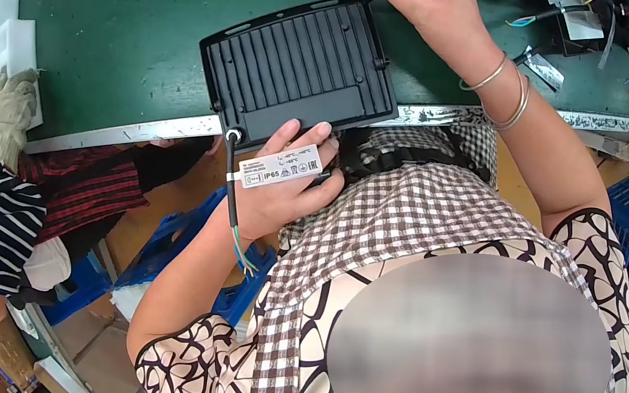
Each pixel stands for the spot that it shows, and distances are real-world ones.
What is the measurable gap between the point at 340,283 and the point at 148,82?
1.048 feet

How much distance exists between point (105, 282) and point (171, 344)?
1.446m

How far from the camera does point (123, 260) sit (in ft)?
4.809

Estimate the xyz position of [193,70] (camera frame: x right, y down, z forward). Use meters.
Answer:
(-0.136, -0.142, 0.304)

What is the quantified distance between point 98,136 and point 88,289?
136.0cm

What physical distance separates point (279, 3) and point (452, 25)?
0.186 meters

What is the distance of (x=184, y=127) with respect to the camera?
31.9cm

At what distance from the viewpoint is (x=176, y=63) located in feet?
0.994

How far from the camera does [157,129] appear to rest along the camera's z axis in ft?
1.051

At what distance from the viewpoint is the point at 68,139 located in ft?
1.100

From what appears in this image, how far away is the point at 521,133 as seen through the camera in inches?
8.56

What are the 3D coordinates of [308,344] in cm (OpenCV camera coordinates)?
(-0.2, 8.7, 16.3)

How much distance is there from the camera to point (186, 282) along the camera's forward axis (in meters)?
0.307

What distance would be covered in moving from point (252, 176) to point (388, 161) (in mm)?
146

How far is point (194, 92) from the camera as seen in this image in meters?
0.312

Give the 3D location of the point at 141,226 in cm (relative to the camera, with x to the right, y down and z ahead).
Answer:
(-87.2, 17.0, 135.8)

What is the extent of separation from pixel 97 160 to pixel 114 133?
24.3cm

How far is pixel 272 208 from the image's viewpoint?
0.949 ft
